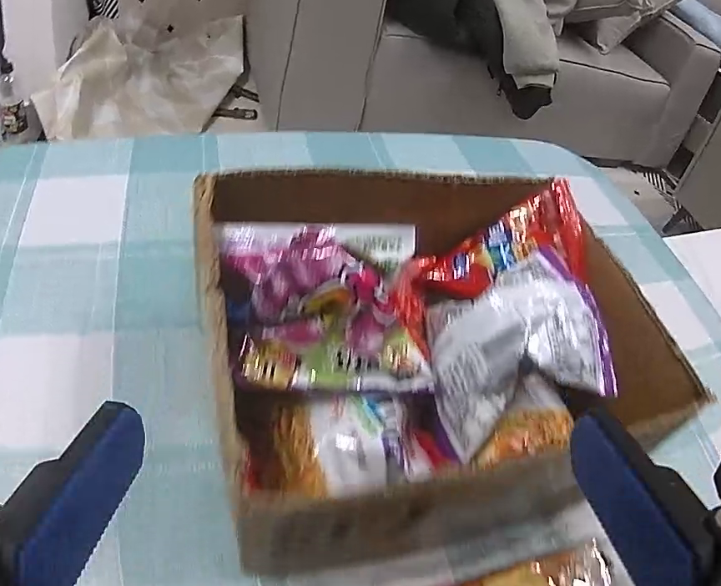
1. What's the range from the camera to the silver-and-purple packet at 503,338? Reply in plain English.
The camera is 0.203 m from the silver-and-purple packet at 503,338.
2. The cardboard box at 286,528 to the checked tablecloth at 36,270, how far? Reply in plain English.
Straight line: 0.251 m.
3. Given the pink packet at 305,280 and the grey sofa at 454,69, return the one closer to the camera. Reply in plain English.
The pink packet is closest.
4. the cardboard box at 286,528 or the checked tablecloth at 36,270 nearer to camera
Reply in plain English.
Going with the cardboard box.
